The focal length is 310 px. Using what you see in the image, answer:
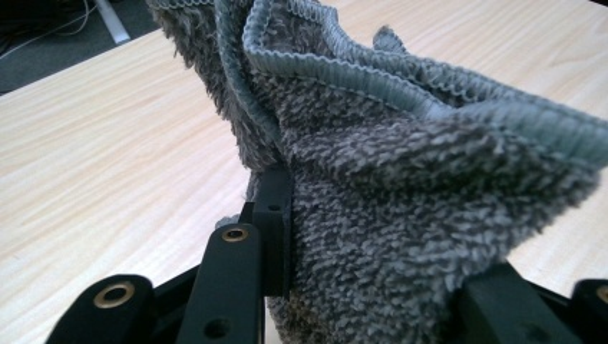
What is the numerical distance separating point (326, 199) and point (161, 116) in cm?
26.0

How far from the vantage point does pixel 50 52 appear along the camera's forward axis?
4.703 ft

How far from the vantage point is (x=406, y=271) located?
0.063 metres

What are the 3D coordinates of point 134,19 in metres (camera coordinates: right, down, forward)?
(-0.862, -0.780, 1.577)

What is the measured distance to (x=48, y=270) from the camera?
21.2 cm

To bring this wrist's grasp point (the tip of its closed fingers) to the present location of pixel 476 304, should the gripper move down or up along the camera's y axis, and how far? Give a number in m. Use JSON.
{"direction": "down", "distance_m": 0.017}

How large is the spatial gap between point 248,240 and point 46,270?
0.223m

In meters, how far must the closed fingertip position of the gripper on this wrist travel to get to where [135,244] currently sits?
0.175

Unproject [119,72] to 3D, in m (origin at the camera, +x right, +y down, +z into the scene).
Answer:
(-0.197, -0.107, 0.333)

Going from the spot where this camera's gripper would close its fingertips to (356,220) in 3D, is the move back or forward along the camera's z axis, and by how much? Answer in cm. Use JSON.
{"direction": "back", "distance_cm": 3.9}

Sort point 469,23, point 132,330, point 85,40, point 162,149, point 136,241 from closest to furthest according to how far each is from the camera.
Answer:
1. point 132,330
2. point 136,241
3. point 162,149
4. point 469,23
5. point 85,40

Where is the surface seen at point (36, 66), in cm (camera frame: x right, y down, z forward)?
(-118.6, -46.8, 137.4)

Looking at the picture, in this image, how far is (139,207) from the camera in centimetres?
23.7

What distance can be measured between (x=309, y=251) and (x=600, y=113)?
12.91 inches

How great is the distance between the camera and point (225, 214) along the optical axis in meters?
0.230

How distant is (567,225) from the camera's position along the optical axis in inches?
8.38

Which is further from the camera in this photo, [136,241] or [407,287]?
[136,241]

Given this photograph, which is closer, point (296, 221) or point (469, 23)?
point (296, 221)

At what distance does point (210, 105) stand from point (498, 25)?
337mm

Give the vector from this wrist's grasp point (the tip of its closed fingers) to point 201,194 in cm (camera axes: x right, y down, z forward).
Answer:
(-8.9, 1.1, 12.9)

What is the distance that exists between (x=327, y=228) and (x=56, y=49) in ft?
6.204

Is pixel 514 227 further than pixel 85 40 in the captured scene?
No

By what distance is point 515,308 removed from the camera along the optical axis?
0.052m

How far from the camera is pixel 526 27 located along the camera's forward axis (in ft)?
1.149

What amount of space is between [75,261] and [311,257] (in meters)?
0.215

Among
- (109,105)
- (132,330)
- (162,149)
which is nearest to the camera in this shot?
(132,330)

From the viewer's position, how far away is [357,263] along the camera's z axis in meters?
0.070
